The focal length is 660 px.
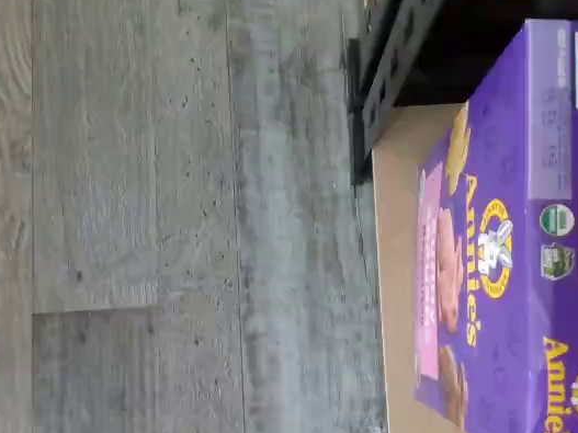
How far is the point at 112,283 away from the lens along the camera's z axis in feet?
1.518

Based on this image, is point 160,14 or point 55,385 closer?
point 55,385

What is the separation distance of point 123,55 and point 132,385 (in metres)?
0.236

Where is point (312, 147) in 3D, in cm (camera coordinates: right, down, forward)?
(1.7, -5.0, 47.8)

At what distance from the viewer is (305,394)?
449mm

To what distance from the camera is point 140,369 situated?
45.2 cm

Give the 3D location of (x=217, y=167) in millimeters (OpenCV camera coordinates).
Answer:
(-51, -35, 475)

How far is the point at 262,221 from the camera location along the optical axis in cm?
46.9

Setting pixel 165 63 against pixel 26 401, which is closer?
pixel 26 401

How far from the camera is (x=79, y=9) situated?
49.5 centimetres

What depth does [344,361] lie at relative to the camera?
0.452m

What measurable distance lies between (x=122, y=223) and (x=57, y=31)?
0.491ft

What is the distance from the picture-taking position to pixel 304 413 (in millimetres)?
447

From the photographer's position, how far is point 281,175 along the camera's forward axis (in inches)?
18.68

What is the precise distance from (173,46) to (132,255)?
0.511 feet

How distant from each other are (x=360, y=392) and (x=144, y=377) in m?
0.148

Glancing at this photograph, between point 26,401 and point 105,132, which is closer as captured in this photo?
point 26,401
